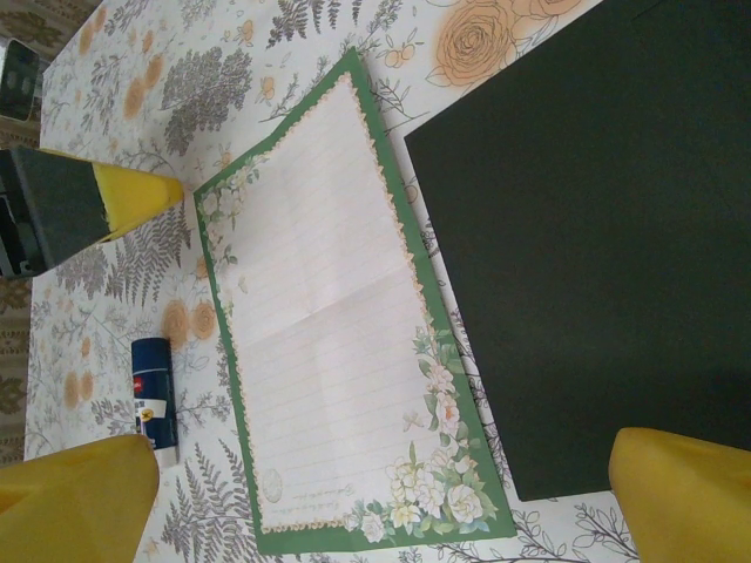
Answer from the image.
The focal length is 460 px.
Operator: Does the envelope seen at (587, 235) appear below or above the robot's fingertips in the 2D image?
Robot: above
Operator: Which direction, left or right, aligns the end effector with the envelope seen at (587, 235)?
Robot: right
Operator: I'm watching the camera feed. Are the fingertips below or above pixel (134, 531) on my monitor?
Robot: above
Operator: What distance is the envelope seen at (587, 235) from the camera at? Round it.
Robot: 17cm
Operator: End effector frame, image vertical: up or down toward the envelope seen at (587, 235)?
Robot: up
